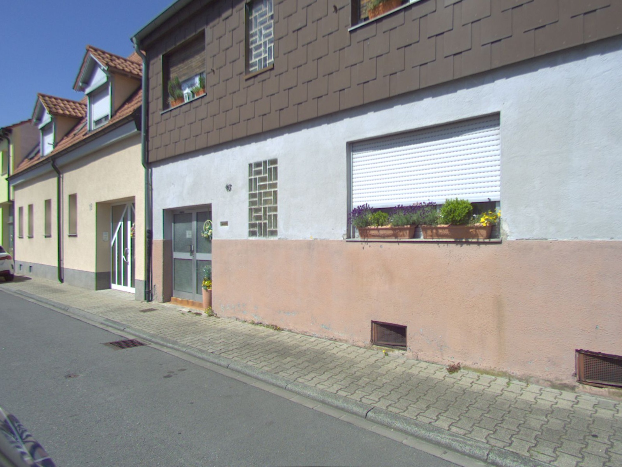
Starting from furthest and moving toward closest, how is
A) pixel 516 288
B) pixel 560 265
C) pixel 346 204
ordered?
1. pixel 346 204
2. pixel 516 288
3. pixel 560 265

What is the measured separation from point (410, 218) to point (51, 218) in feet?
46.3

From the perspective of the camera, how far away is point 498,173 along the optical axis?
4.07m

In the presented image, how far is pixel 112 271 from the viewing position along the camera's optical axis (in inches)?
456

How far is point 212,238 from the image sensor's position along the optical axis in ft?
24.1

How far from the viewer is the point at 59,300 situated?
10120 mm

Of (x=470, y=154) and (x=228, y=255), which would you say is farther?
(x=228, y=255)

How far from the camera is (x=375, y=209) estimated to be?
518 cm

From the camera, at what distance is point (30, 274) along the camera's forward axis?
16.2 metres

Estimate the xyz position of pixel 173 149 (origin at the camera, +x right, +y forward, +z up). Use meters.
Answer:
(-2.87, 8.19, 1.72)

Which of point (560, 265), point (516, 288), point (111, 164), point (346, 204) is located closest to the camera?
point (560, 265)

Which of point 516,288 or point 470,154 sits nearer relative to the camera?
point 516,288

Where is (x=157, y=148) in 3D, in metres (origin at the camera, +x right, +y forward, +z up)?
(-3.41, 8.69, 1.83)

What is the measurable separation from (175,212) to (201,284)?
6.01 feet

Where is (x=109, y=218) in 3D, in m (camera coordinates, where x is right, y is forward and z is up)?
(-5.91, 11.50, 0.43)

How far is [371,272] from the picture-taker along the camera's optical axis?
4962mm

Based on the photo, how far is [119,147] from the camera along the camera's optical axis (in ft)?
33.0

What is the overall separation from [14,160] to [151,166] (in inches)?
537

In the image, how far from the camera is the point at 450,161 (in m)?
4.42

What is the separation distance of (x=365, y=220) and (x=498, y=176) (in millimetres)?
1641

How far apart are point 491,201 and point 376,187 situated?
4.68 feet

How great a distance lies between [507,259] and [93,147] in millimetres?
10810

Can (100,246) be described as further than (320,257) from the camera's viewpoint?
Yes
